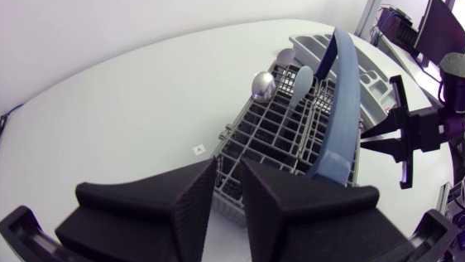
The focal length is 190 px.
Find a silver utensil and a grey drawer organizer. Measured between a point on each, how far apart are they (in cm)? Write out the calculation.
Silver utensil: pixel (264, 84), depth ≈ 20.9 cm
Grey drawer organizer: pixel (310, 44), depth ≈ 49.7 cm
Offset across the image ≈ 26.9 cm
Depth offset = 49.7 − 20.9 = 28.8 cm
Straight-line distance = √(offset across the image² + depth offset²) = √(26.9² + 28.8²) = 39.4 cm
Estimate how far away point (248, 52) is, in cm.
49.5
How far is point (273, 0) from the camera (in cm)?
62.0
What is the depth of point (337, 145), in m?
0.075
